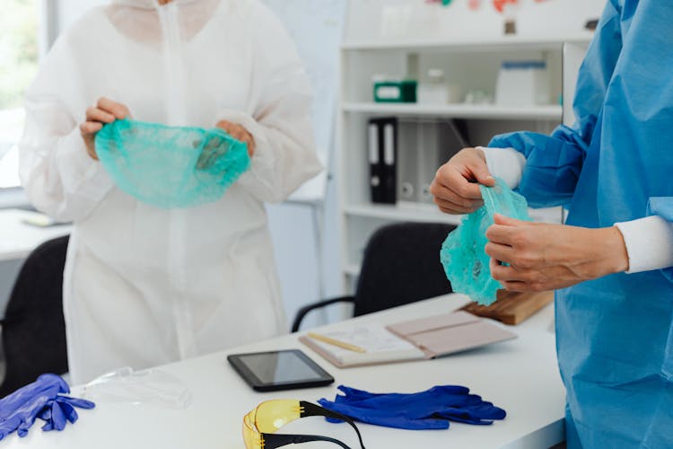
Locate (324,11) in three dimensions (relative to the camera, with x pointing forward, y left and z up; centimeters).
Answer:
(389, 5, 96)

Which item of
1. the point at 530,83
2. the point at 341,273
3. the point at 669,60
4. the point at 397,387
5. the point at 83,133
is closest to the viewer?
the point at 669,60

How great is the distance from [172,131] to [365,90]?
1.88 metres

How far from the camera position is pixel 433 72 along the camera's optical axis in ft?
10.9

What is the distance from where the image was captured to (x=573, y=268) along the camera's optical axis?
102cm

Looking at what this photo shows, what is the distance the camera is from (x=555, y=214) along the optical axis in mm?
3094

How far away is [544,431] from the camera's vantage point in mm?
1341

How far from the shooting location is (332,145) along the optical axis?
155 inches

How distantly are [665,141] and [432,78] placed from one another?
2404mm

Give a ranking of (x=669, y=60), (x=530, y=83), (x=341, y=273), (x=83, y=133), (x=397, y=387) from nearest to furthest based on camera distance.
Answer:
(x=669, y=60), (x=397, y=387), (x=83, y=133), (x=530, y=83), (x=341, y=273)

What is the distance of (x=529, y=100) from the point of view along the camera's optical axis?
3143mm

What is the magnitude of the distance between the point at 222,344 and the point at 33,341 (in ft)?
2.38

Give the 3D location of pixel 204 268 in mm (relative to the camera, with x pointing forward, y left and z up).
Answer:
(1989, 305, -100)

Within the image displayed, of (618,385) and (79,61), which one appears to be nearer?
(618,385)

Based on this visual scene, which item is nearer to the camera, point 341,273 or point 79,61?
point 79,61

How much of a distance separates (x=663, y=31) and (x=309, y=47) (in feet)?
9.70

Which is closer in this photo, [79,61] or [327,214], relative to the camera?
[79,61]

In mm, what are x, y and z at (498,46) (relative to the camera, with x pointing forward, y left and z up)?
(3170, -596, 655)

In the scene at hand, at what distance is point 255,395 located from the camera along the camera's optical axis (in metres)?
1.47

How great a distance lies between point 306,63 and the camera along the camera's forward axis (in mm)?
3982

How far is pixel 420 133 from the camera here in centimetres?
348

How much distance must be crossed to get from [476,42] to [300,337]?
5.64 ft

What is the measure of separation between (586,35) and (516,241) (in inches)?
79.9
